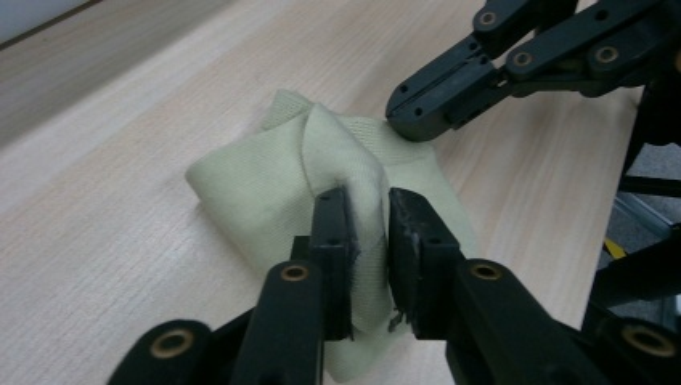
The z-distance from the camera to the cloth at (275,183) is 4 inches.
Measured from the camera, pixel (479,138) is 7 inches away.
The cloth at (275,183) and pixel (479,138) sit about 5 inches from each other.
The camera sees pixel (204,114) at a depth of 5 inches.
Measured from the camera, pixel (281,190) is 4 inches away.
